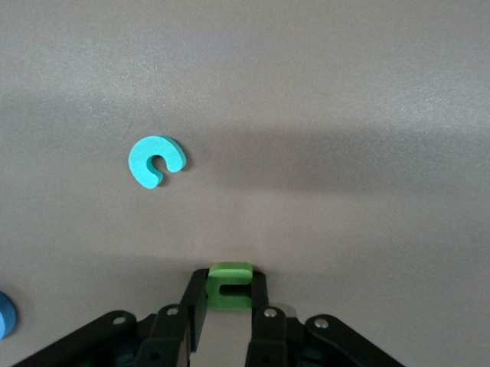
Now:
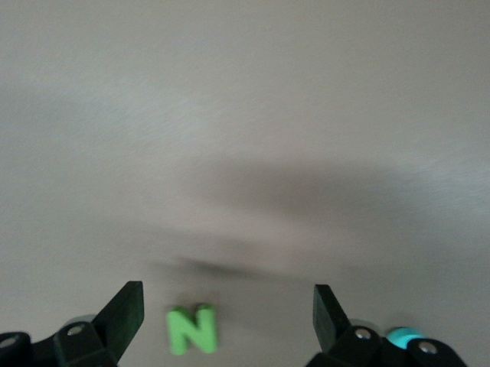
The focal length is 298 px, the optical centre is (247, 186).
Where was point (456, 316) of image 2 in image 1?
[260, 102]
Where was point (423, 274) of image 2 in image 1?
[198, 42]
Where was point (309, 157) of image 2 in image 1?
out of view
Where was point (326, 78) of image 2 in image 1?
out of view
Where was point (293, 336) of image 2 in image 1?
[39, 165]
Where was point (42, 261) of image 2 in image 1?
out of view
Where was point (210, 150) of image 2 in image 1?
out of view
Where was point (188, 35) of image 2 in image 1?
out of view
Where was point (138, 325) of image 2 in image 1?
on the gripper
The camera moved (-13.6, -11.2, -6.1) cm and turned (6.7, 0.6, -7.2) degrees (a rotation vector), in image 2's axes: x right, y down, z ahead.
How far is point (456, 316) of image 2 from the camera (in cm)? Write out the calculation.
Match in image 1: (260, 102)
Lens distortion: small
With the camera's turn undone = (260, 102) rotated by (-6.7, -0.6, 7.2) degrees = (265, 141)
Shift in x = 265 - 456 = -191 px
Pixels from centre = 265 - 247 = 18 px
Depth = (focal length × move right - pixels from centre × move ahead) / shift = (298 × (-13.6) - 18 × (-6.1)) / (-191) = (-4052.8 - (-109.8)) / (-191) = -3943 / (-191) = 20.6 cm
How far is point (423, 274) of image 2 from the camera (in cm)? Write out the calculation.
Match in image 1: (198, 42)
Lens distortion: small
With the camera's turn undone = (198, 42) rotated by (-6.7, -0.6, 7.2) degrees = (213, 78)
Shift in x = 213 - 423 = -210 px
Pixels from centre = 213 - 247 = -34 px
Depth = (focal length × move right - pixels from centre × move ahead) / shift = (298 × (-13.6) - (-34) × (-6.1)) / (-210) = (-4052.8 - 207.4) / (-210) = -4260.2 / (-210) = 20.3 cm
